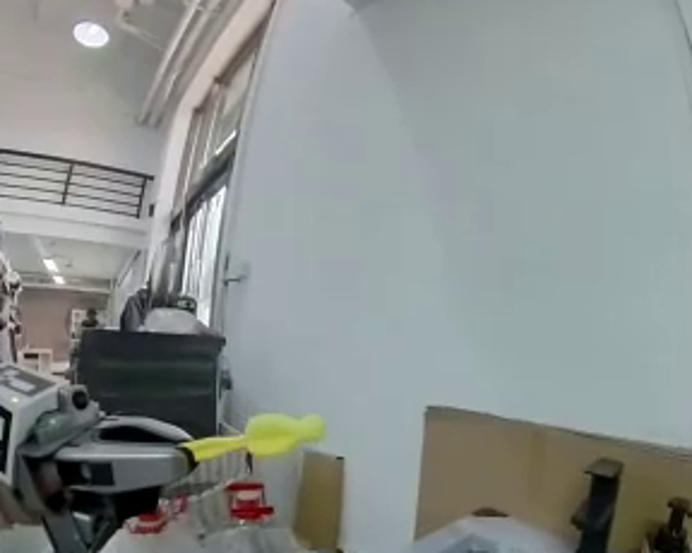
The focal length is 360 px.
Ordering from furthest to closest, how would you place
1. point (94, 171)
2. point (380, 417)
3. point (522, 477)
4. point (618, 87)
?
point (94, 171)
point (380, 417)
point (618, 87)
point (522, 477)

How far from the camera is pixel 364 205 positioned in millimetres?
1241

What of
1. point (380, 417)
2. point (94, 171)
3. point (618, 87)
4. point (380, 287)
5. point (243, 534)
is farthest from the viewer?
point (94, 171)

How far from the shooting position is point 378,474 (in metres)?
0.929

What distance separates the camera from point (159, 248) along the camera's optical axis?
5280 millimetres

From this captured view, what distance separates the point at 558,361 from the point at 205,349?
44.85 inches

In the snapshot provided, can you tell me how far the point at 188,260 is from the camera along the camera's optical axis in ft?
13.961

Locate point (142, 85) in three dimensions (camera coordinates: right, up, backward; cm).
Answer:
(-338.3, 330.7, -583.9)

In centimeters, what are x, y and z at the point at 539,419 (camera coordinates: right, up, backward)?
(38.8, -27.3, -61.8)

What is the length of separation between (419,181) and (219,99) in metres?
4.770

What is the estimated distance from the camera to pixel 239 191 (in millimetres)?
2328

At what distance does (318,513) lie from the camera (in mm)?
1076

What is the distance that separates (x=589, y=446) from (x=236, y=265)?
6.308ft

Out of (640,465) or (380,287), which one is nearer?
(640,465)

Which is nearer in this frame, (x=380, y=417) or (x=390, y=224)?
(x=380, y=417)

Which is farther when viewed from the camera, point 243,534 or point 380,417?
point 380,417

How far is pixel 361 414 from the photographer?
40.88 inches

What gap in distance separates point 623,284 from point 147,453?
0.750 meters

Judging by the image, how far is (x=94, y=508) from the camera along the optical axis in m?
0.246

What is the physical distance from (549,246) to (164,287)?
5332 mm

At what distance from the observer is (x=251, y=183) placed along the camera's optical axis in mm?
2175

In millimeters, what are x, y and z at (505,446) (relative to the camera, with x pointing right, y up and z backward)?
(326, -337, -634)

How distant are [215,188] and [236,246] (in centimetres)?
200.1
